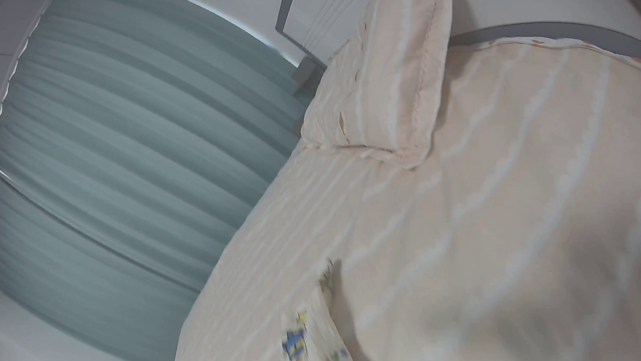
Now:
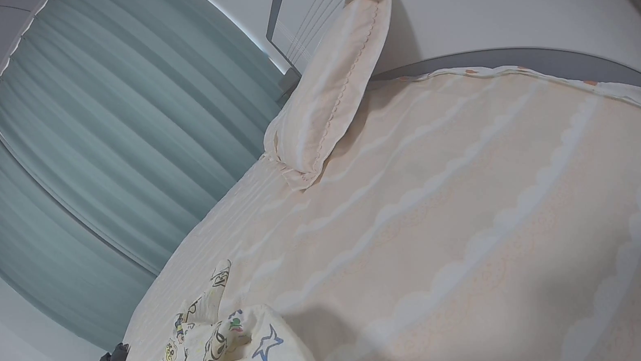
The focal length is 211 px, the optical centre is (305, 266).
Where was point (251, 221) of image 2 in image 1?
[346, 211]
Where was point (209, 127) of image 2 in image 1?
[230, 131]
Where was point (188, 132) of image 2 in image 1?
[209, 140]
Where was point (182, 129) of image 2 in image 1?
[203, 138]
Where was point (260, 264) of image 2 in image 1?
[407, 255]
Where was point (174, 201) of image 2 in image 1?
[206, 213]
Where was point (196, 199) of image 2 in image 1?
[229, 207]
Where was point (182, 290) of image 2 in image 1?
[256, 302]
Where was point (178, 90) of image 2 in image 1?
[191, 99]
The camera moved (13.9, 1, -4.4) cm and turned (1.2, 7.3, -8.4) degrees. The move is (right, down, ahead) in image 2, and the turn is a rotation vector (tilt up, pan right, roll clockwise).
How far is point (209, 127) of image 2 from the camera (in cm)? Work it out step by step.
Same point in image 1: (230, 131)
Lens distortion: too large to triangulate
Estimated depth ≈ 112.6 cm
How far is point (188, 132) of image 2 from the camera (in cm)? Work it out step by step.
Same point in image 1: (209, 140)
Lens distortion: too large to triangulate
Estimated depth ≈ 109.7 cm
